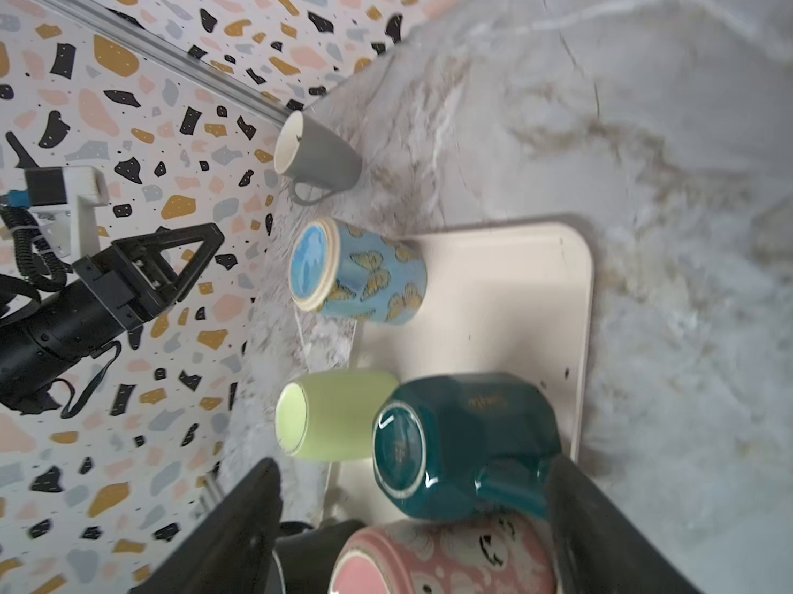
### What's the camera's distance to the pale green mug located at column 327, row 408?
approx. 310 millimeters

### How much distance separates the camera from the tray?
approx. 301 millimeters

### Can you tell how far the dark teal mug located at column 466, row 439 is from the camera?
approx. 196 millimeters

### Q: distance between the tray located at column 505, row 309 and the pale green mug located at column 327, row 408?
approx. 171 millimeters

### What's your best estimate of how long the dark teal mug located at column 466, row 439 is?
approx. 124 millimeters

